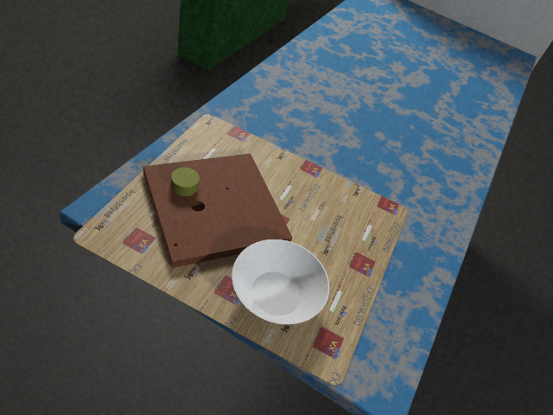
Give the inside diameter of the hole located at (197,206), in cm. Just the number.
2.2
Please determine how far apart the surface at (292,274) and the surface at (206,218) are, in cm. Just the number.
15.6
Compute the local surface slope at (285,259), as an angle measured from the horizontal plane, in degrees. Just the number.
47
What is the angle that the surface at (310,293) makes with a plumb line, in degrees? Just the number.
44
